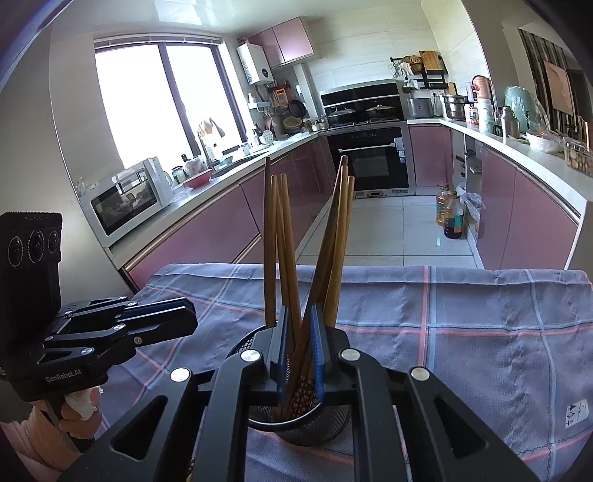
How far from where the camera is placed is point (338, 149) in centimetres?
210.0

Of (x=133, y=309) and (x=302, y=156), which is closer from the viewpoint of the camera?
(x=133, y=309)

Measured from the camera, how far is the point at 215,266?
46.1cm

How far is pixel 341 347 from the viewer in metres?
0.083

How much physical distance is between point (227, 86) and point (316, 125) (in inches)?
43.23

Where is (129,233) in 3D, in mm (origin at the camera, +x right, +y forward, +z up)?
(-721, 774, 99)

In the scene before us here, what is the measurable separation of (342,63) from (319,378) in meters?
2.937

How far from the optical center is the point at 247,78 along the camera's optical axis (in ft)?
6.038

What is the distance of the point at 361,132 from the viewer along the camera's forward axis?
6.252 ft

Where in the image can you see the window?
(155, 108)

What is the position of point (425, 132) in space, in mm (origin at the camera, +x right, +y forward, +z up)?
(1173, 1621, 1141)

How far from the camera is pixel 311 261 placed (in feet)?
5.517

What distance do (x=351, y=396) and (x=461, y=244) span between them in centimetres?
170.0

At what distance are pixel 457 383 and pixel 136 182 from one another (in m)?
1.100

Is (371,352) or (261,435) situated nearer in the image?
(261,435)

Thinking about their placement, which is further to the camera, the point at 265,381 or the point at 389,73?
the point at 389,73

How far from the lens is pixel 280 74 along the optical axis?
7.041ft

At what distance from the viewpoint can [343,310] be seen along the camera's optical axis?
11.12 inches
